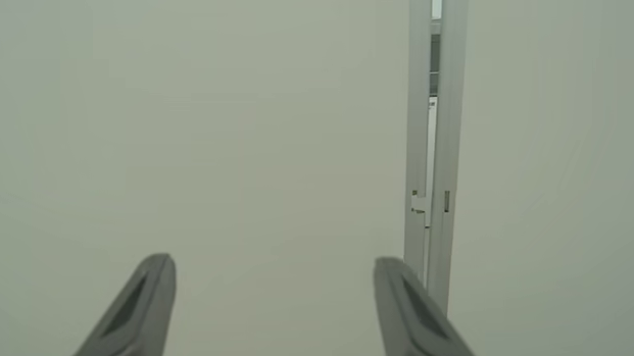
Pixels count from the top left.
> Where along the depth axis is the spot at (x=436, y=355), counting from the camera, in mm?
About 81 millimeters.
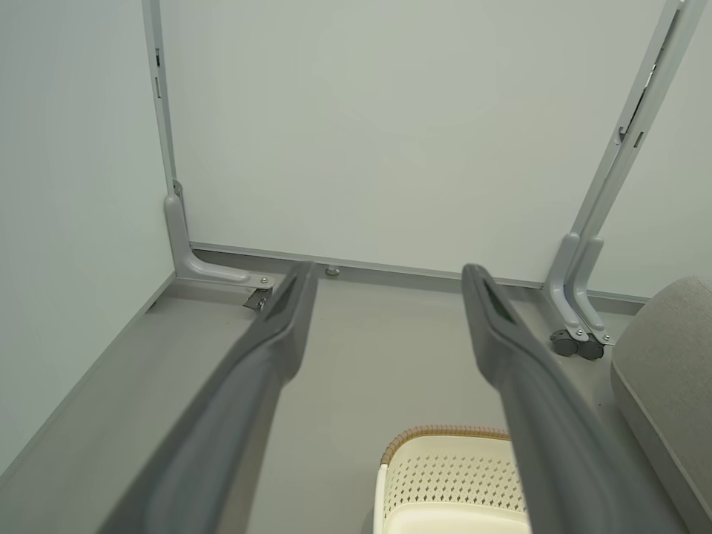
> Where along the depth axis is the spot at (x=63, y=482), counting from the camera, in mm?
About 516 millimeters.
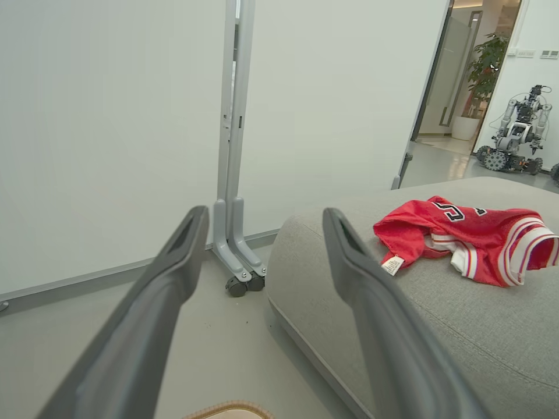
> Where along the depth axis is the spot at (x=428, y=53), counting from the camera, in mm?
About 1263 millimeters.
